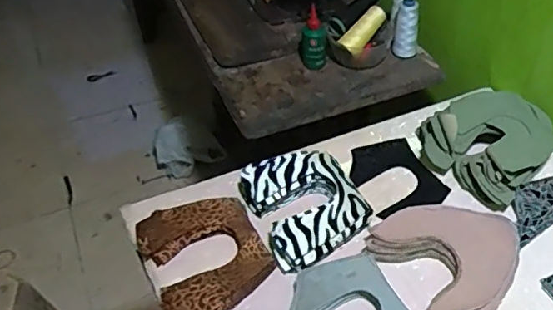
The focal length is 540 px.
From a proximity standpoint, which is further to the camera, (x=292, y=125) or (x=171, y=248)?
(x=292, y=125)

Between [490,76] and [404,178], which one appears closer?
[404,178]

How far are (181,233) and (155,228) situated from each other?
0.04 meters

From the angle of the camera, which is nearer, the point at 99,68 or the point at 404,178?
the point at 404,178

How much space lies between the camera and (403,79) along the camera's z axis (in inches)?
37.04

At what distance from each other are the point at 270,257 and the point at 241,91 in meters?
0.36

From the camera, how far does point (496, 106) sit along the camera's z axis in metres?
0.78

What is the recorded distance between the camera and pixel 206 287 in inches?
26.59

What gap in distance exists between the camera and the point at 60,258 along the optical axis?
1732 mm

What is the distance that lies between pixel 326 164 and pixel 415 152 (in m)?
0.16

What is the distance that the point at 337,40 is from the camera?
94.7 cm

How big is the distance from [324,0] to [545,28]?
436 millimetres

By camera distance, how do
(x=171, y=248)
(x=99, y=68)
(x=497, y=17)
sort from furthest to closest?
(x=99, y=68) → (x=497, y=17) → (x=171, y=248)

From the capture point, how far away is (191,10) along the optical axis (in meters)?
1.08

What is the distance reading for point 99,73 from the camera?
2.21 m

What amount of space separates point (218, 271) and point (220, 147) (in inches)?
40.08

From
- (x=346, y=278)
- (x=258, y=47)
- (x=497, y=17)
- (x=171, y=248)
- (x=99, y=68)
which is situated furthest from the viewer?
(x=99, y=68)

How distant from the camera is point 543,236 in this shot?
671 mm

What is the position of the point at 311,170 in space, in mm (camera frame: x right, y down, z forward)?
(52, 21, 749)

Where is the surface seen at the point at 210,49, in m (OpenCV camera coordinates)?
(-0.107, -0.187, 1.000)

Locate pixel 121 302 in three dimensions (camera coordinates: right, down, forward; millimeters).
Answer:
(-369, 368, 1508)

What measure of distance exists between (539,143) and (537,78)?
0.435 feet

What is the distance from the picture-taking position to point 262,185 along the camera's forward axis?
740mm
